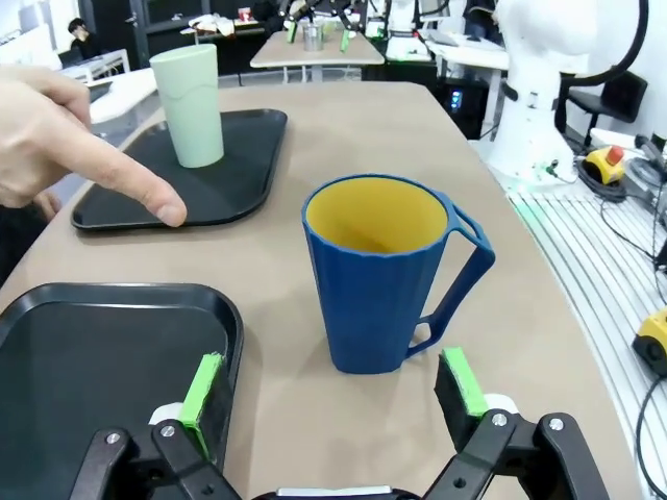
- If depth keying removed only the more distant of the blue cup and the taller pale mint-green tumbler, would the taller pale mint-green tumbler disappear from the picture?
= yes
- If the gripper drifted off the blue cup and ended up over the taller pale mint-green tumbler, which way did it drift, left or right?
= left
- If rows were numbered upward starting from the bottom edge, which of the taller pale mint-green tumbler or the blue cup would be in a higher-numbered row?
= the taller pale mint-green tumbler
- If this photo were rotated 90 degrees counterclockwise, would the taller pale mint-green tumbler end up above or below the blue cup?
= below
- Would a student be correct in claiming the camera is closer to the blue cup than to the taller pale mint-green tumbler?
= yes
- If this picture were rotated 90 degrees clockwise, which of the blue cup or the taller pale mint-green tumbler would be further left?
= the blue cup
